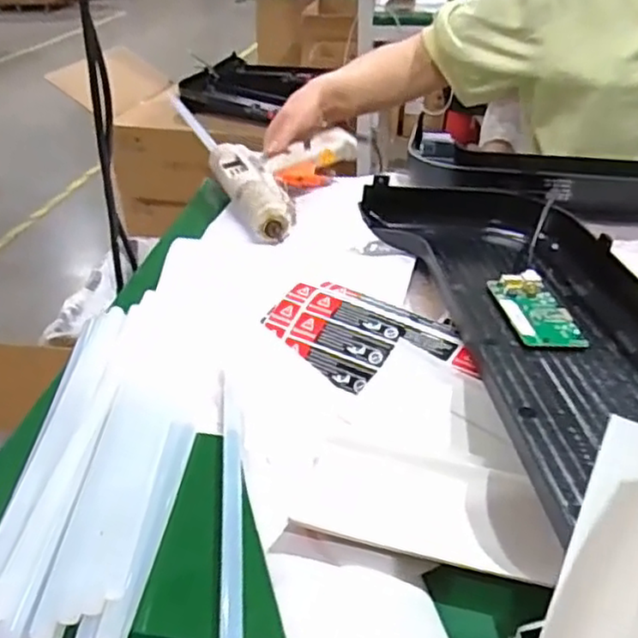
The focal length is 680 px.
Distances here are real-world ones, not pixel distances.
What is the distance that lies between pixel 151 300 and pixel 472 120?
230.5 cm

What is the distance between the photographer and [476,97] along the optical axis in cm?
94.1

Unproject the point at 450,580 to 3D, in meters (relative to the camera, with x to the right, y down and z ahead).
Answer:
(0.069, 0.138, 0.359)

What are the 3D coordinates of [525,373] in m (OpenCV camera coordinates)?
(0.135, 0.036, 0.447)

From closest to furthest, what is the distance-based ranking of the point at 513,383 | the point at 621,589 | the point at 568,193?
the point at 621,589, the point at 513,383, the point at 568,193

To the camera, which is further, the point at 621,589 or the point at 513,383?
the point at 513,383

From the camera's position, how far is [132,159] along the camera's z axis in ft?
6.949

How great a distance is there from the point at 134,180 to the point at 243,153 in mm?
1481

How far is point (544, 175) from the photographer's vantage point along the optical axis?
66.1 centimetres

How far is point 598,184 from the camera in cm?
66.4

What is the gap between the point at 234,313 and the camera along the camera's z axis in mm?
560

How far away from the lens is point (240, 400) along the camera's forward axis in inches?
18.89

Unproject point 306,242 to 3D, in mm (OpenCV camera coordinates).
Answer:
(-12, -76, 678)

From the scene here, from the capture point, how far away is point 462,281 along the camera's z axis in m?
0.556

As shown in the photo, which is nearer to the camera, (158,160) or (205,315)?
(205,315)

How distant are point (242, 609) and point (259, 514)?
0.206 ft

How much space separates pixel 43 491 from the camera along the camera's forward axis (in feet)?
1.270

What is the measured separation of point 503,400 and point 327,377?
0.128 meters

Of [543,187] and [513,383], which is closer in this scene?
[513,383]

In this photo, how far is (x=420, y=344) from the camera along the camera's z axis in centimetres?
48.6

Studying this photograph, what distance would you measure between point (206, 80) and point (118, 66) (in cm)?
27.9

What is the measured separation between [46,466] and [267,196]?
1.218 ft

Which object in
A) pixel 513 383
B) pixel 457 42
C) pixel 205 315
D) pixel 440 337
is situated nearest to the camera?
pixel 513 383
